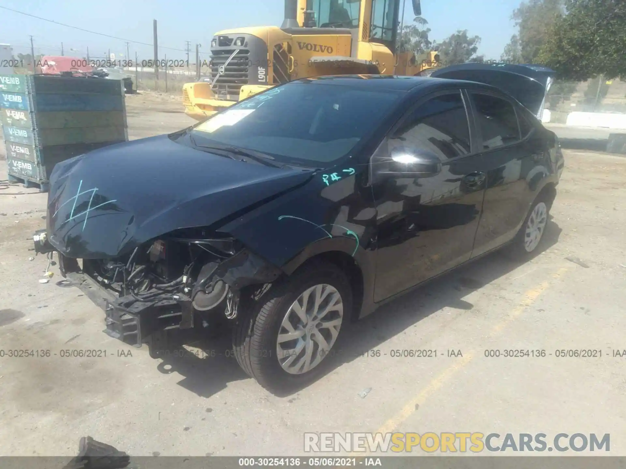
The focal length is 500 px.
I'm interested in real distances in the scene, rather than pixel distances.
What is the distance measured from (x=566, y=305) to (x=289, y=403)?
276 cm

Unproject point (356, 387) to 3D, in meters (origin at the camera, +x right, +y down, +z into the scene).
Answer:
(0.27, 0.95, 3.13)

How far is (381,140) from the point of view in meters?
3.22

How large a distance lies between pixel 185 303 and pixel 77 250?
741 mm

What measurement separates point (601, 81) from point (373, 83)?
1158 inches

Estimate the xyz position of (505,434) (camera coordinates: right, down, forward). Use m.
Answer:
(1.08, 1.12, 2.82)

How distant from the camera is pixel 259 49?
9.17 m

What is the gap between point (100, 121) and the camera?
7.25 metres

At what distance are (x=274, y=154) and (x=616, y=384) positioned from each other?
2708 mm

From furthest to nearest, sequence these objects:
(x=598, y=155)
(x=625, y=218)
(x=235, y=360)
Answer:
1. (x=598, y=155)
2. (x=625, y=218)
3. (x=235, y=360)

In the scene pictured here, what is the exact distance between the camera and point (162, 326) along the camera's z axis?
253 cm

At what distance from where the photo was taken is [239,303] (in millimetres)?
2682

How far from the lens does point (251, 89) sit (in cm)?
833

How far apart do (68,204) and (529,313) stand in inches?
141

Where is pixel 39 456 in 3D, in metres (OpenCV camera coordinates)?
(-1.35, 1.10, 2.49)

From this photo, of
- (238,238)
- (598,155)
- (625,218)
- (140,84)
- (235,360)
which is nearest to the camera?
(238,238)

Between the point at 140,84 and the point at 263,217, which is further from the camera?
the point at 140,84

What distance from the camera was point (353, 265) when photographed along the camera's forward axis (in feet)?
10.3

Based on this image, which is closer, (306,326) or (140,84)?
(306,326)

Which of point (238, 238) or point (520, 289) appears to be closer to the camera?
point (238, 238)

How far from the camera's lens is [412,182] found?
3354 millimetres

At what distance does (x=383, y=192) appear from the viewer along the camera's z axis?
125 inches

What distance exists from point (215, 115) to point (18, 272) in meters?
2.22
